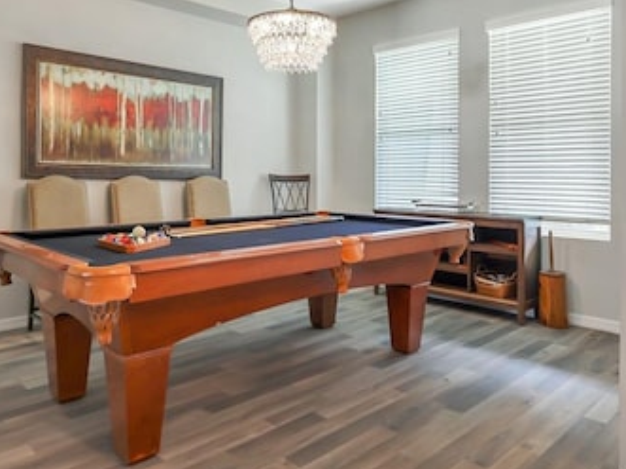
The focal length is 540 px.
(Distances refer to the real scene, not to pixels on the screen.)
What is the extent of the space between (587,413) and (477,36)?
130 inches

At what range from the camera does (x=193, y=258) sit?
6.70 ft

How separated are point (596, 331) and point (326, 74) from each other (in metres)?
3.61

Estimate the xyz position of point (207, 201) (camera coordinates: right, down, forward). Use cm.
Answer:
(-98, -31, 489)

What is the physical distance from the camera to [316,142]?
5.88m

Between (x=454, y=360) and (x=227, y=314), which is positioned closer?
(x=227, y=314)

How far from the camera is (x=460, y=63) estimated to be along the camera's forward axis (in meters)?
4.90

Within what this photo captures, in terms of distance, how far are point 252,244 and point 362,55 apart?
3818 millimetres

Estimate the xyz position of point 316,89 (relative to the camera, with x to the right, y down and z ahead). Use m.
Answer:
(0.03, -1.60, 5.81)

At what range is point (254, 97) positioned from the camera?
553cm

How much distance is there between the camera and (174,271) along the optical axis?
1996mm

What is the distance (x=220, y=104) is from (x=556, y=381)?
366 cm

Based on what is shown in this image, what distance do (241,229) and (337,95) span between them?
10.8 ft

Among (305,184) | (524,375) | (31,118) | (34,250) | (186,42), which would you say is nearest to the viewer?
(34,250)

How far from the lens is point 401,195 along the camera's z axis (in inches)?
218

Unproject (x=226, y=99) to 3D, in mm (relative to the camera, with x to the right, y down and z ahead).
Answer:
(-878, -1360, 5250)

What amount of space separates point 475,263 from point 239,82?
2856 mm

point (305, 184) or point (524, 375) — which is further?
point (305, 184)

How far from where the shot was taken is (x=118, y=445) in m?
2.20

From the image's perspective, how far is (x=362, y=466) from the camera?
7.29 ft

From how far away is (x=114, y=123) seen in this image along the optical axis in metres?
4.37

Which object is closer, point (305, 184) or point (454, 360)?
point (454, 360)

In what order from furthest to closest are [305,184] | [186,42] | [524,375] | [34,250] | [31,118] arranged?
[305,184]
[186,42]
[31,118]
[524,375]
[34,250]
